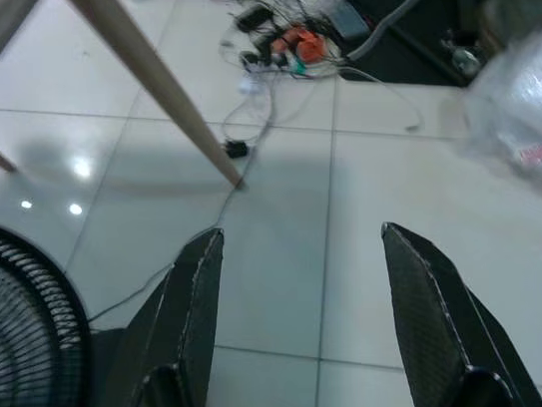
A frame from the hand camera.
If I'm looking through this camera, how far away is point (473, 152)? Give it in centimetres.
95.5 centimetres
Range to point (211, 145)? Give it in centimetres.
75.1 centimetres
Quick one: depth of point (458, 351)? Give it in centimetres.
7.1 centimetres
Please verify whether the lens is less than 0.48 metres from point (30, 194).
no
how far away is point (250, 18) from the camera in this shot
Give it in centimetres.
119.7 centimetres
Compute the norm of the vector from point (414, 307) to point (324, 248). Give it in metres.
0.783 metres
